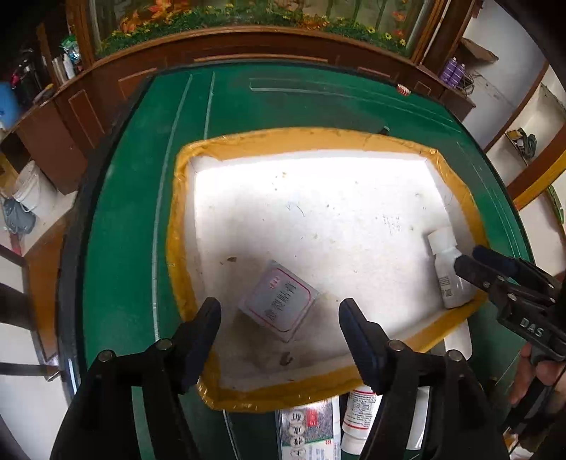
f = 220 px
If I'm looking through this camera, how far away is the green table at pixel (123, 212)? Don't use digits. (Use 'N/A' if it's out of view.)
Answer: one hundred seventy-seven millimetres
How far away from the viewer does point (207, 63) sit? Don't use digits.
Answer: three hundred seventeen millimetres
